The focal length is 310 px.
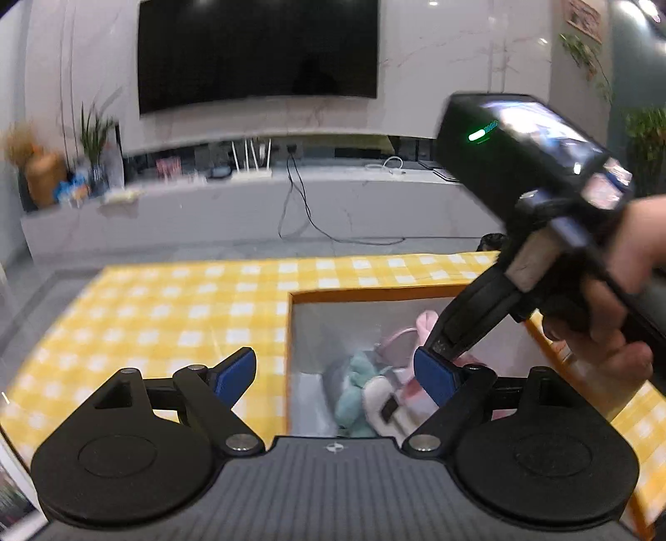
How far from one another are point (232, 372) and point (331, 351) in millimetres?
194

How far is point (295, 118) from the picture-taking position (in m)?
1.381

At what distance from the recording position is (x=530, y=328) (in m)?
0.222

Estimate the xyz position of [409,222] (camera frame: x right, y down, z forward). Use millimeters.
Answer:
(367, -269, 1462)

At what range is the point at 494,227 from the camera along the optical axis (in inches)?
59.30

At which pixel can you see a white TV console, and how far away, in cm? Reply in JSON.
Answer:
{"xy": [250, 208], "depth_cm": 135.2}

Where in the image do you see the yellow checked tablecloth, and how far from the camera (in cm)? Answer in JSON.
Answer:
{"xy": [167, 316], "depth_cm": 38.4}

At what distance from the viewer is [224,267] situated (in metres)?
0.495

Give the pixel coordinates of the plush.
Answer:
(352, 395)

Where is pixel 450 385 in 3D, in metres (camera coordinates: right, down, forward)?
(0.041, 0.037, 0.099)

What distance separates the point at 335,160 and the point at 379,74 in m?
0.512

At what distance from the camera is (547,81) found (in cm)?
127.7

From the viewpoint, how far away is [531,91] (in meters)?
1.325

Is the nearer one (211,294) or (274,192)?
(211,294)

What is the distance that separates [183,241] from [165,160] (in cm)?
48.9

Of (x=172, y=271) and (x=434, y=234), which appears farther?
(x=434, y=234)

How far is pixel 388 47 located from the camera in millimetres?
1202

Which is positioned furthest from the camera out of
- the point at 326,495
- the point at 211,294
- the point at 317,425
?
the point at 211,294

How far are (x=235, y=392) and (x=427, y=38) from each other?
172.4 cm

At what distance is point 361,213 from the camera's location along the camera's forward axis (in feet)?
4.657
